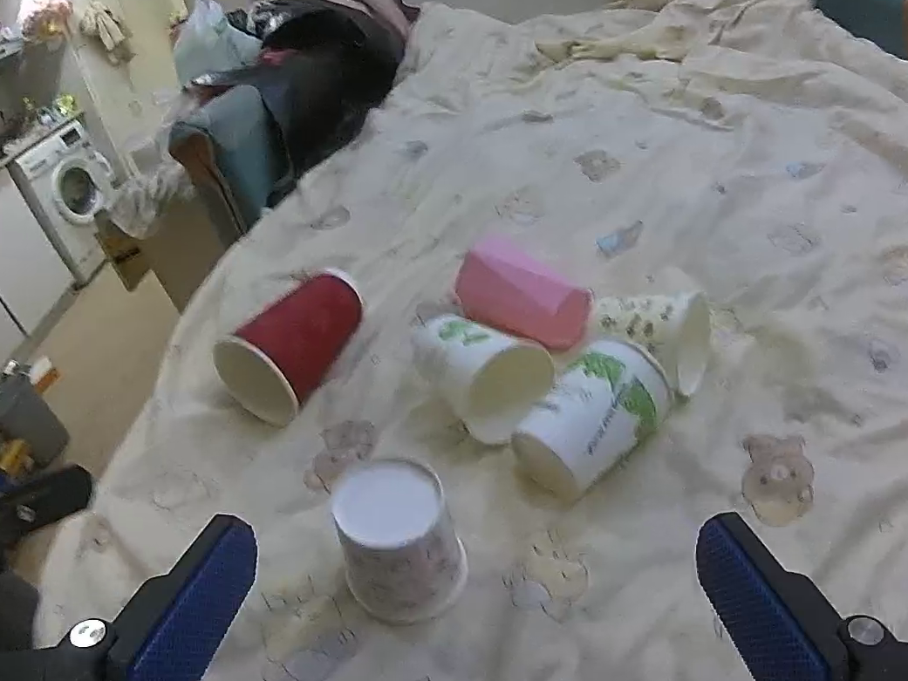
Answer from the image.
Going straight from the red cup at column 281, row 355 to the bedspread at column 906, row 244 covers 55cm.
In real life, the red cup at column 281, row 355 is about 13cm long.
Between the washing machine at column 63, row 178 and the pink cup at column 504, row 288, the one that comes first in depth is the pink cup.
